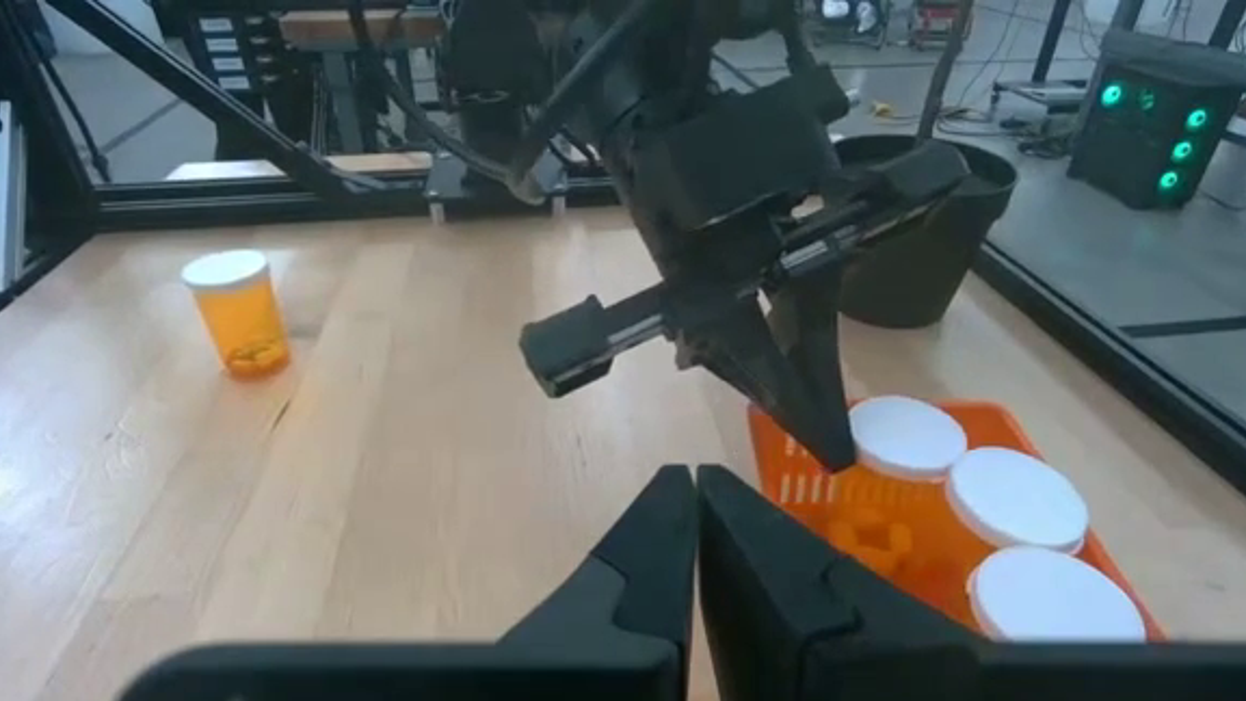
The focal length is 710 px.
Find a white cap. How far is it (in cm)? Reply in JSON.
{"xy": [1045, 598], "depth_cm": 21.1}
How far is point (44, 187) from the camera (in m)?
0.550
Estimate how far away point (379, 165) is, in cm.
68.4
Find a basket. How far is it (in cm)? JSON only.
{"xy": [803, 490], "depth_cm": 31.0}
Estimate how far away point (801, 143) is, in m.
0.228
